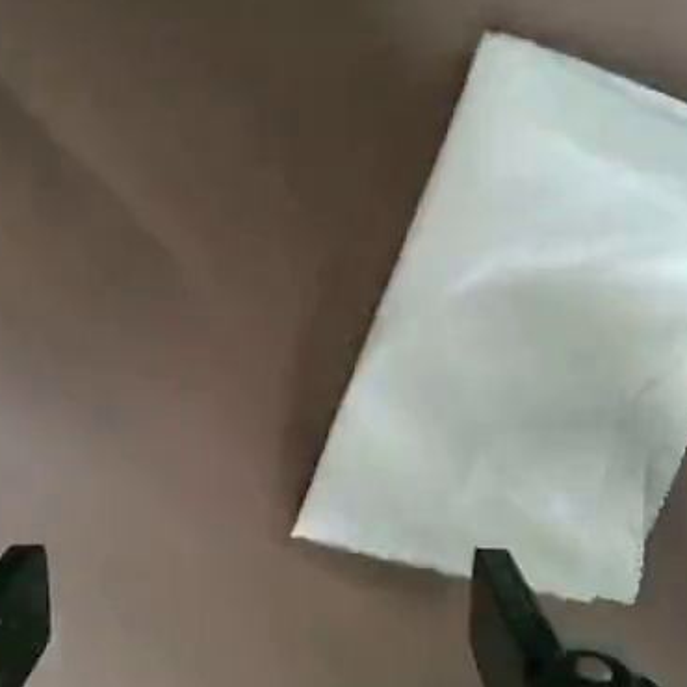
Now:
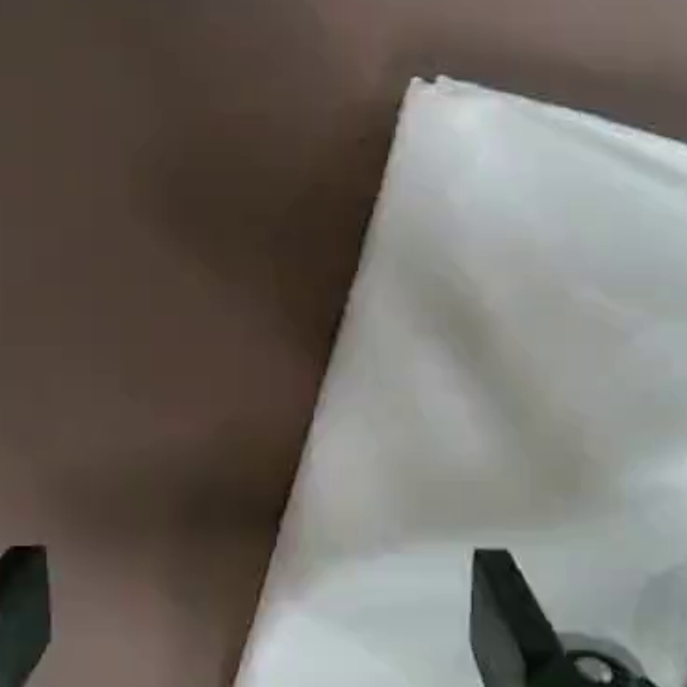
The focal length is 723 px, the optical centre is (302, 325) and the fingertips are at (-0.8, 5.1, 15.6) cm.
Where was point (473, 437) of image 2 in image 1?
[523, 247]
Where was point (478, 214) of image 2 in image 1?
[527, 118]
